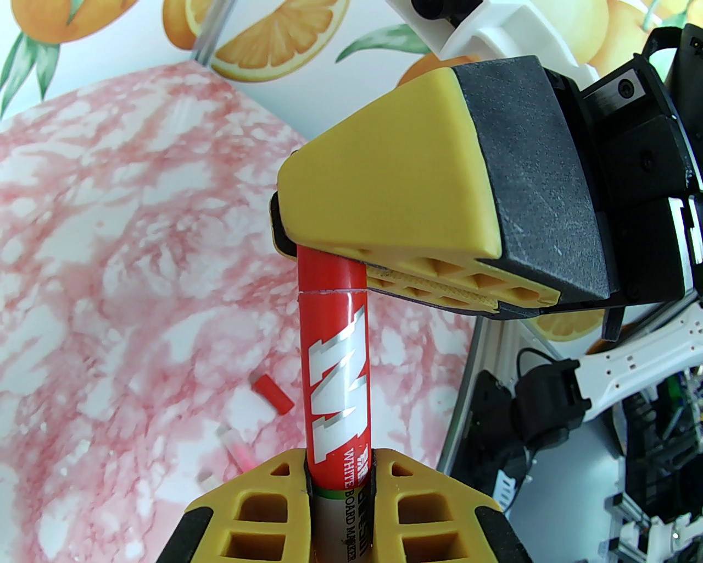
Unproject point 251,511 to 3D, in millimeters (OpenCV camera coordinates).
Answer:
(-19, 49, 66)

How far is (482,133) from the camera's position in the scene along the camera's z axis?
0.057 metres

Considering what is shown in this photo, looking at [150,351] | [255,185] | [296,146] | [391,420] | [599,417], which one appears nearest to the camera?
[150,351]

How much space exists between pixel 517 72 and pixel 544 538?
561mm

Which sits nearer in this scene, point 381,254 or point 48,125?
point 381,254

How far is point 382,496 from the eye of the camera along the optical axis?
67 millimetres

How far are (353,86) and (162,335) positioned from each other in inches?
19.11

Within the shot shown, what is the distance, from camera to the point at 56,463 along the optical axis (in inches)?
7.01

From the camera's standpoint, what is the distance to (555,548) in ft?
1.160

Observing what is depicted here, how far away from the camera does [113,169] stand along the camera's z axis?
0.351 metres

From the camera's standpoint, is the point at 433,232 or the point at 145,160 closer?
the point at 433,232

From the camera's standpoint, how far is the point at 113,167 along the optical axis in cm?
35.3

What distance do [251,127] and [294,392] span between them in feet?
1.341

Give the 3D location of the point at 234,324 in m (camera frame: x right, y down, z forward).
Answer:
(-0.100, 0.038, 0.336)

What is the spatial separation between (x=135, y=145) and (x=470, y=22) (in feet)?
1.404

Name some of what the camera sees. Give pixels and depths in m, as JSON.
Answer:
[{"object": "pen", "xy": [335, 385], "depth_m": 0.069}]

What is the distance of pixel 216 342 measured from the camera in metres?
0.316

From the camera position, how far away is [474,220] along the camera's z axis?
0.177ft
